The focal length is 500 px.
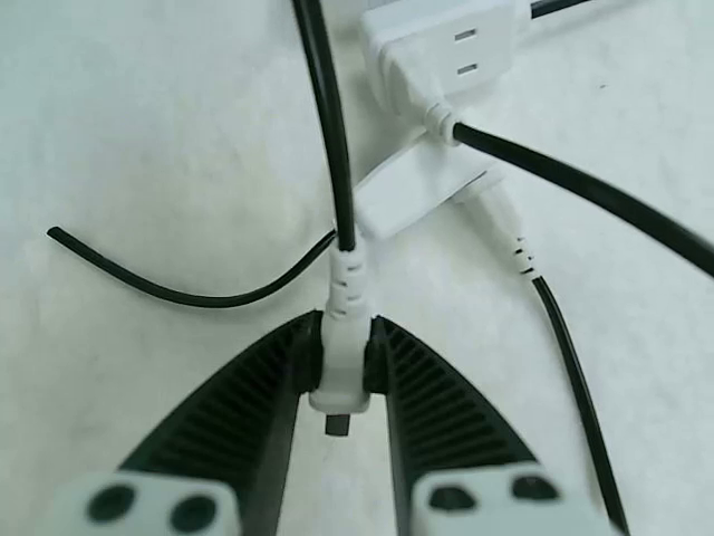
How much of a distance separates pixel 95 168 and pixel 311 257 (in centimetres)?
9.7

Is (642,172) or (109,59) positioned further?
(109,59)

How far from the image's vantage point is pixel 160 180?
0.639ft

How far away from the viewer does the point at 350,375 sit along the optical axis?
0.425 feet

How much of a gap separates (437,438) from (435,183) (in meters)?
0.09

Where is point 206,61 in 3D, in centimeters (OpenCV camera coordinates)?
(-6.4, -8.2, 20.0)

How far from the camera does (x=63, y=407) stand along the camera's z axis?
186mm

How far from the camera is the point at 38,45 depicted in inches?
8.38

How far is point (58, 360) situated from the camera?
0.19 meters

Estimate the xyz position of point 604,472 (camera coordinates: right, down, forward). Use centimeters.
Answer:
(7.4, 6.4, 15.9)

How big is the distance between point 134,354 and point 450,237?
122mm

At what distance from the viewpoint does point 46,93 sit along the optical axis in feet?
0.68

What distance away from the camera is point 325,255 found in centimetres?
18.1

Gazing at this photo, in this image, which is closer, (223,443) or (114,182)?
(223,443)

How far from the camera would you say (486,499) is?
74 millimetres

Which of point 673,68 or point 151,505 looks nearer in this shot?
point 151,505

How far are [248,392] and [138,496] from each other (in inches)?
1.27

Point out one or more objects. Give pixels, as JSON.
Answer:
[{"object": "black cable", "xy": [325, 124]}]
